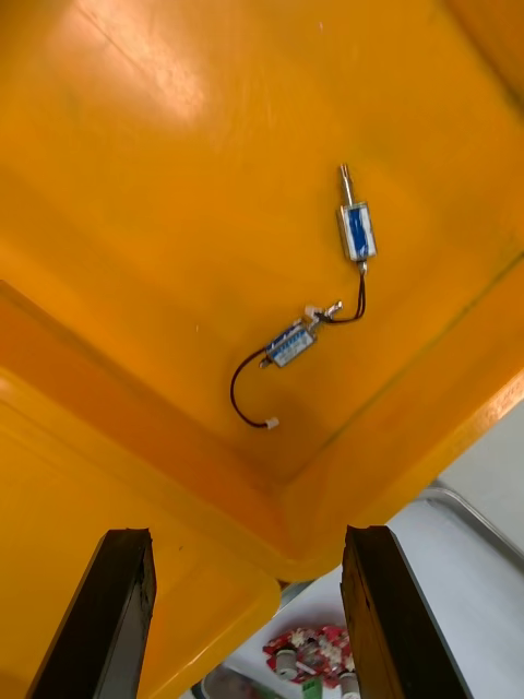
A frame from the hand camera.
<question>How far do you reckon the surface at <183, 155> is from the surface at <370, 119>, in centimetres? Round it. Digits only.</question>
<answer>10</answer>
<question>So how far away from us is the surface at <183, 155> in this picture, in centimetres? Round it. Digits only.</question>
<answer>23</answer>
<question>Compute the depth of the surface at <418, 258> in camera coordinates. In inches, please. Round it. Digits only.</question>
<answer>10</answer>
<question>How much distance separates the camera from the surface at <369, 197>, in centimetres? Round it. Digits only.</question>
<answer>25</answer>
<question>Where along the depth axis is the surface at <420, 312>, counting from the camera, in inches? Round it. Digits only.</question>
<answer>11</answer>
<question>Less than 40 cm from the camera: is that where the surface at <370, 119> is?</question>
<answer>Yes</answer>
